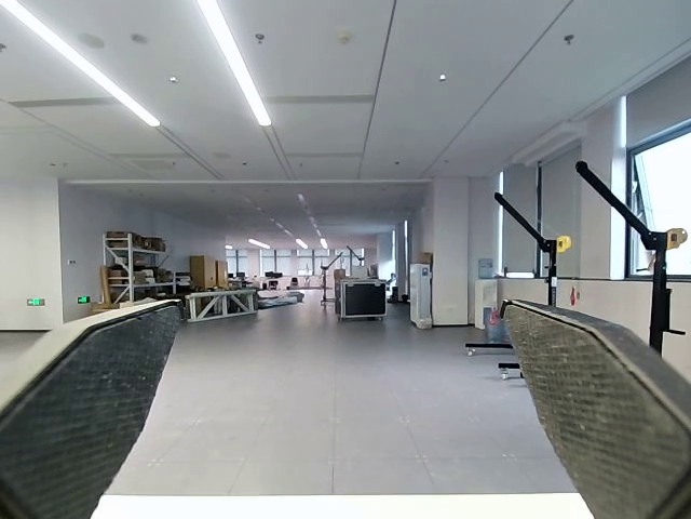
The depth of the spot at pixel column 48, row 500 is 0.048 m.
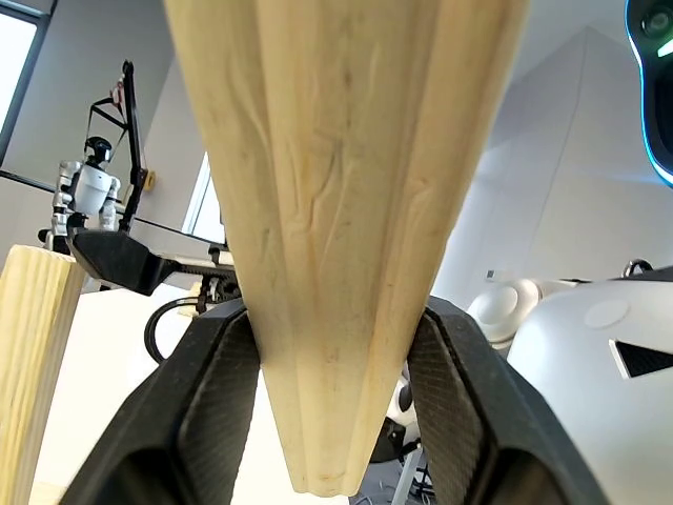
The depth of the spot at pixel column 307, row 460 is 0.123 m.
